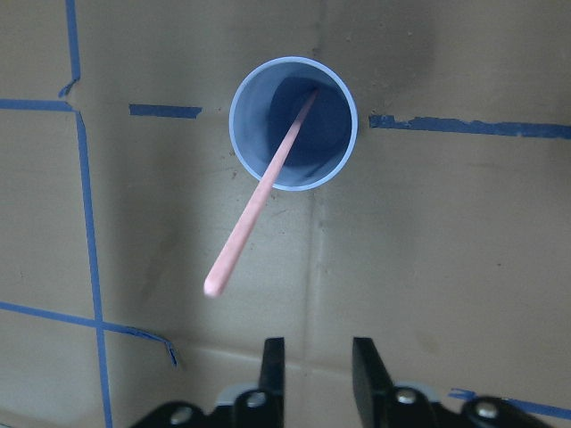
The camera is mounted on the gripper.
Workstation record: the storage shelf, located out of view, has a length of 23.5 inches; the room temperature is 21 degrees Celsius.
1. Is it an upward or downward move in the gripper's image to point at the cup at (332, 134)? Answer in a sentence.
The gripper should go up.
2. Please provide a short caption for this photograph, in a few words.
Cup holding a stick, viewed from above
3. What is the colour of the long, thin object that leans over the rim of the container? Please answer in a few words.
Pale pink
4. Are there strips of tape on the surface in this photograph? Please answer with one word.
Yes
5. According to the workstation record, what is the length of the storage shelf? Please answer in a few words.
23.5 inches
